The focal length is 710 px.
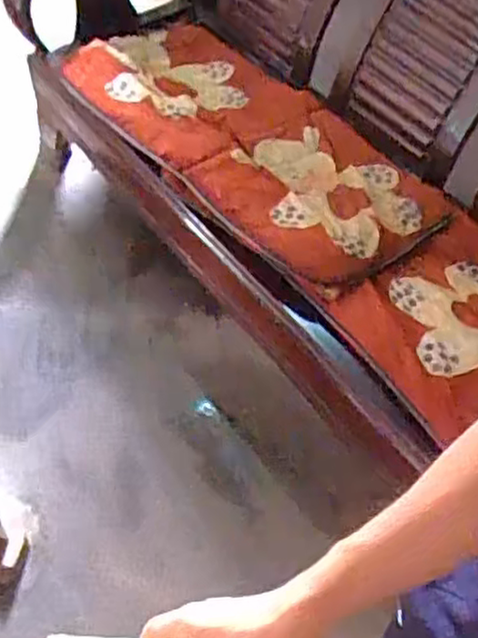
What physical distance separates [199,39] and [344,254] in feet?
2.840

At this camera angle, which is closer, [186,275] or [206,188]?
[206,188]

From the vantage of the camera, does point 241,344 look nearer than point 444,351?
No

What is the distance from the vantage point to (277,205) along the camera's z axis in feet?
4.507

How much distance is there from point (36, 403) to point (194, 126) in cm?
70.8

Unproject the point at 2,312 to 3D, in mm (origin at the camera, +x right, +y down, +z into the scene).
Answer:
(-552, -15, 1682)

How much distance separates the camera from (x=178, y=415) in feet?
5.403

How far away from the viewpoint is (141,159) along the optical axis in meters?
1.614

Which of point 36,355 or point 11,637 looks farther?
point 36,355

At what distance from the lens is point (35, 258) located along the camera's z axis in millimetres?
1804

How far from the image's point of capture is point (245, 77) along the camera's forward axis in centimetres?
166.7

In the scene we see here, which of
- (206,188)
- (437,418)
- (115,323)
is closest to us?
(437,418)

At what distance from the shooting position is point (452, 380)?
1.213m

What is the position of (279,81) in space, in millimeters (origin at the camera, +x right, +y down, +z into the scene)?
(103, -584, 1765)

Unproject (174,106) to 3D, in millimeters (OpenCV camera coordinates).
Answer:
(-140, -464, 1574)

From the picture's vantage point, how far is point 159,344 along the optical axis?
1.723m

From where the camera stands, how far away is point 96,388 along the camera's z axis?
1666mm

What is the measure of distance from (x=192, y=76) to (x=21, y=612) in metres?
1.155

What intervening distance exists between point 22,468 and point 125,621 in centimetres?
37.7

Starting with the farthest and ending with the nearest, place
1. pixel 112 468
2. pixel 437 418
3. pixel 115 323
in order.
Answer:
1. pixel 115 323
2. pixel 112 468
3. pixel 437 418

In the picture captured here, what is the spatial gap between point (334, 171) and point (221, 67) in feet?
1.303

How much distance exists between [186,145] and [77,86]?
30.6 cm

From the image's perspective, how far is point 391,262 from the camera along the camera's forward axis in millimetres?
1332
